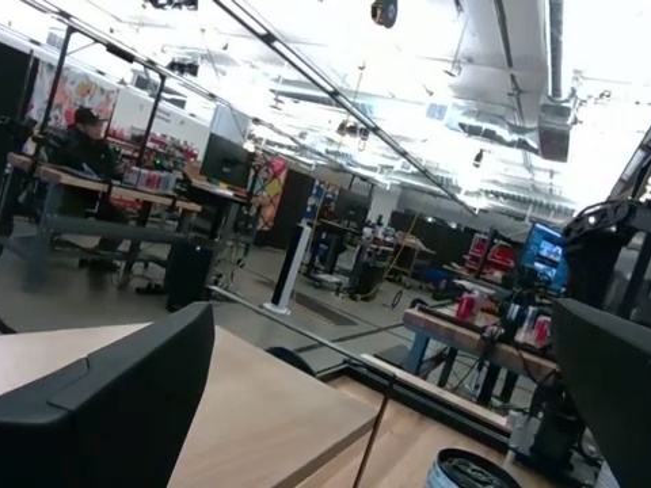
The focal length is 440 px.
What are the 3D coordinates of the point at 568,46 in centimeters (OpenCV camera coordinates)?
(199.2, -161.5, 350.7)

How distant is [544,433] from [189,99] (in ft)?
17.543

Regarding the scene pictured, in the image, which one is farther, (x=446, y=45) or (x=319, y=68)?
(x=319, y=68)

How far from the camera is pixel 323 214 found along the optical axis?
17.450ft

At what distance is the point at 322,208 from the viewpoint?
17.230 feet

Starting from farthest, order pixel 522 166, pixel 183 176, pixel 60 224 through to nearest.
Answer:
pixel 522 166 > pixel 183 176 > pixel 60 224

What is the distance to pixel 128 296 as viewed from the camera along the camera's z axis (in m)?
3.623

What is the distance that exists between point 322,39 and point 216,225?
230.3 centimetres

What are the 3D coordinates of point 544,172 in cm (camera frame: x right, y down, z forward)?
(261.7, -85.0, 514.3)

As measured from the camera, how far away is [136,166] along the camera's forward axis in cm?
373.2

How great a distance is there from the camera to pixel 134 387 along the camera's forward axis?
7.4 cm

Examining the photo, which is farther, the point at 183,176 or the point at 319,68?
the point at 319,68

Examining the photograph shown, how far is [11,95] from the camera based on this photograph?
4.031m

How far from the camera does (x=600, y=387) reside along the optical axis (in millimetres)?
86

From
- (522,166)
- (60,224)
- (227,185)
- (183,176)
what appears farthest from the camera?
(522,166)

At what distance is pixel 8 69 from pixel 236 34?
2.329 m

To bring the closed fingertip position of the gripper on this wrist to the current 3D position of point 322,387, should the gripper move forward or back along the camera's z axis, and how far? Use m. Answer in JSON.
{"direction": "forward", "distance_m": 0.250}

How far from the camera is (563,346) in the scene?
0.323 ft

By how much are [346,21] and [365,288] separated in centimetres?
296.4

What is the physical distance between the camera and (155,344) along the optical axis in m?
0.083

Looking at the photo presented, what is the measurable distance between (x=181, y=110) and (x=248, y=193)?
138.0 centimetres

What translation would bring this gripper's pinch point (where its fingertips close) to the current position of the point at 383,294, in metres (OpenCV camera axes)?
(0.730, 0.634, 5.529)

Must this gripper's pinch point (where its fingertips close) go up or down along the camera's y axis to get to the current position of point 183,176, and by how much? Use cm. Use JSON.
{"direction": "up", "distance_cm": 59.5}

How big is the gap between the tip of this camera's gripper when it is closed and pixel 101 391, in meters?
0.064

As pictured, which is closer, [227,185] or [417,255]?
[227,185]

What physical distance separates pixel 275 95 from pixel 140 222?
2.607 meters

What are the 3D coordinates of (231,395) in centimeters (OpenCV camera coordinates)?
(-6.4, 10.3, 30.0)
